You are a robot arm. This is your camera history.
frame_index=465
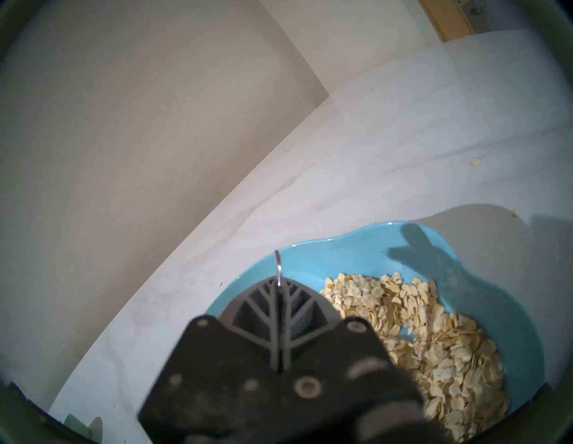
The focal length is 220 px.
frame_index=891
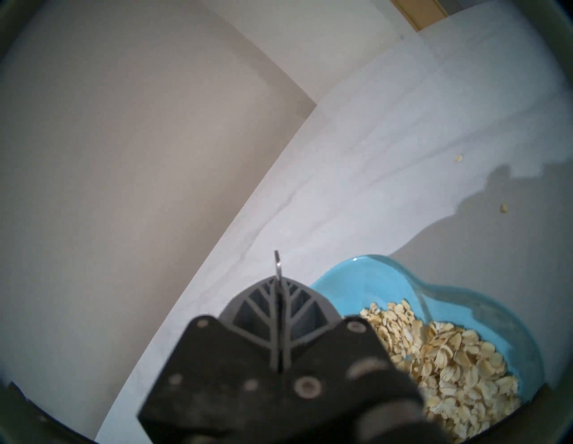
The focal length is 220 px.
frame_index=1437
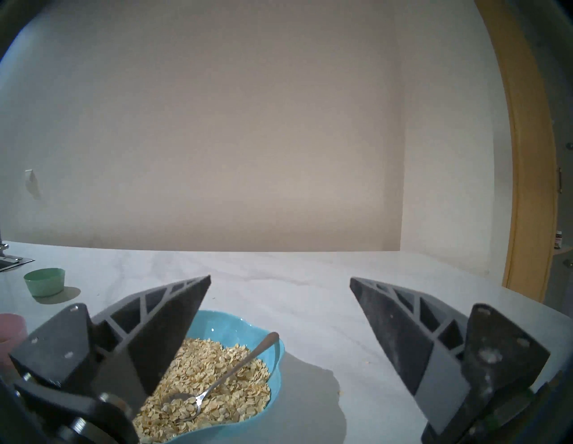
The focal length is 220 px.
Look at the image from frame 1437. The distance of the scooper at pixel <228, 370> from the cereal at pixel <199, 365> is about 37 millimeters.
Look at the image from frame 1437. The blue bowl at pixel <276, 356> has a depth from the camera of 261 millimeters.
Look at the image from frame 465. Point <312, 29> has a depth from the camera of 763 millimeters.
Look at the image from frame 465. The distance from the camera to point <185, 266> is 510 millimeters.
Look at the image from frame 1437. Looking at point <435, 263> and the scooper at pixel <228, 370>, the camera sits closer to the scooper at pixel <228, 370>.
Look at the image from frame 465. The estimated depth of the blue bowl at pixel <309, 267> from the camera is 184 millimeters.
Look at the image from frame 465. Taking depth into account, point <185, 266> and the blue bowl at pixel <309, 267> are 422 millimeters apart.
